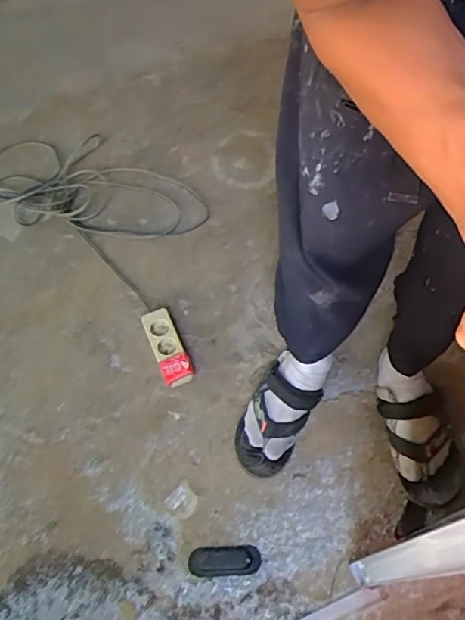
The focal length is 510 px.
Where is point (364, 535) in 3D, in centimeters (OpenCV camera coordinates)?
(21.5, 36.4, 85.9)

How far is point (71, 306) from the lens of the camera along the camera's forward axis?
112.5 cm

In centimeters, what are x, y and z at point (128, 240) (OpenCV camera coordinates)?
(-24.9, -16.8, 122.2)

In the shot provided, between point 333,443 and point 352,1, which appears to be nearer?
point 352,1

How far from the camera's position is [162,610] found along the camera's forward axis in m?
0.817

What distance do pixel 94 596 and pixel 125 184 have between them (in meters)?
0.929

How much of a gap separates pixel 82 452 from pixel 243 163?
2.742 ft

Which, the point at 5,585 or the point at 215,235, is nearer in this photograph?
the point at 5,585

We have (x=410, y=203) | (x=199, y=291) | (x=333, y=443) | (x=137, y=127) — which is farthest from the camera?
(x=137, y=127)

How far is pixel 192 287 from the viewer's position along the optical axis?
112.4cm

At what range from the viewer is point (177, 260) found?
1176mm

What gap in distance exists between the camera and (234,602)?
820mm

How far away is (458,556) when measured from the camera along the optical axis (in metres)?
0.420

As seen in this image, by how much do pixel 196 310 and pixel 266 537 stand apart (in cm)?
45.6

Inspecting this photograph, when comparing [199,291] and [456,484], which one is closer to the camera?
[456,484]

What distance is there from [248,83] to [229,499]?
3.952ft

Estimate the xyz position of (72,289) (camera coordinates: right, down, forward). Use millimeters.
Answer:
(-356, -47, 1145)

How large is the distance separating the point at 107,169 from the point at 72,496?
2.782 feet

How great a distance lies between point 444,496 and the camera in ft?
2.808

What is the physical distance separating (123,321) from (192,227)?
0.306m

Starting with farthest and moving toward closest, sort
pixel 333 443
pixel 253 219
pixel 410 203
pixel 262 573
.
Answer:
pixel 253 219, pixel 333 443, pixel 262 573, pixel 410 203

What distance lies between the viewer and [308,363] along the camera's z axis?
3.011ft

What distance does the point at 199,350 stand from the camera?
1.062m
